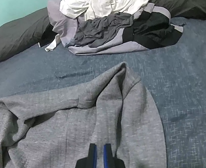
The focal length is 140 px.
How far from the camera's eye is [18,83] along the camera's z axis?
1.736 feet

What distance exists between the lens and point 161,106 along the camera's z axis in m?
0.28

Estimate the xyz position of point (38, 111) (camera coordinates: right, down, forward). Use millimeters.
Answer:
(-158, 63, 298)

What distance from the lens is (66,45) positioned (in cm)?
55.4

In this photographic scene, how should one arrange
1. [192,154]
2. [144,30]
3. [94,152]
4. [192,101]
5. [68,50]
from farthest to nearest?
[68,50]
[144,30]
[192,101]
[192,154]
[94,152]

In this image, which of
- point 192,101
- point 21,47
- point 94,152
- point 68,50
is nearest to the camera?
point 94,152

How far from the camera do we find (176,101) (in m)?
0.28

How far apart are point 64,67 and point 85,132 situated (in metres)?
0.32

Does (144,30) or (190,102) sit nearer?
(190,102)

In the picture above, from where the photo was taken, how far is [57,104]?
30.3 centimetres

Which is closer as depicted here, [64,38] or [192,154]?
[192,154]

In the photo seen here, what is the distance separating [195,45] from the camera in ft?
1.34

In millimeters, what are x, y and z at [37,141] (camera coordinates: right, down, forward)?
(-149, 123, 260)

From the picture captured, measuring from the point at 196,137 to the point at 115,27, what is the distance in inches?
19.42

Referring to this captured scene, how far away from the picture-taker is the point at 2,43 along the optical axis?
777mm

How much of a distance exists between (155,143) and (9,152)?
1.098ft

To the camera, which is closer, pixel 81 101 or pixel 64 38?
pixel 81 101

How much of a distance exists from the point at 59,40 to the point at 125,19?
0.36 meters

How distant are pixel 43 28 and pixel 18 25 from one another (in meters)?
0.28

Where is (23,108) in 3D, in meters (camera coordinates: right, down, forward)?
(-0.213, 0.057, 0.314)

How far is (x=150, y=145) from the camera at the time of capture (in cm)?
20.5

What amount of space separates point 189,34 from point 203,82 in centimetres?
29.0

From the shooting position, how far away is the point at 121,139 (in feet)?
0.76
